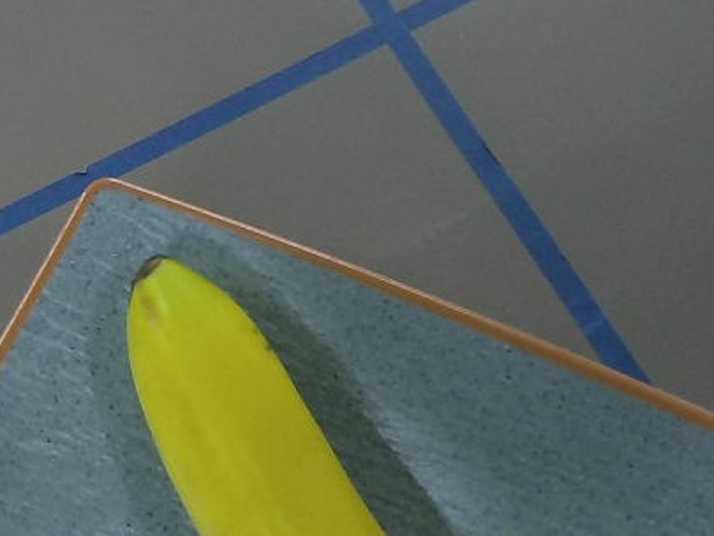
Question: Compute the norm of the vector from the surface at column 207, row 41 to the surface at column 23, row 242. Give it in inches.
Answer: Just about 4.3in.

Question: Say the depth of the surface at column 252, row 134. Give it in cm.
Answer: Its depth is about 31.3cm.

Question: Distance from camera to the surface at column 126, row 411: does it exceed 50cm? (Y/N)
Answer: N

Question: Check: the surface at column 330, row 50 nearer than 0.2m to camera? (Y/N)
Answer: N

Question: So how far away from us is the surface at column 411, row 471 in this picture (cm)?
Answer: The surface at column 411, row 471 sits about 22.8cm away.

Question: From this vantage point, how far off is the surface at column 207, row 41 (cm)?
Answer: Approximately 32.4cm.

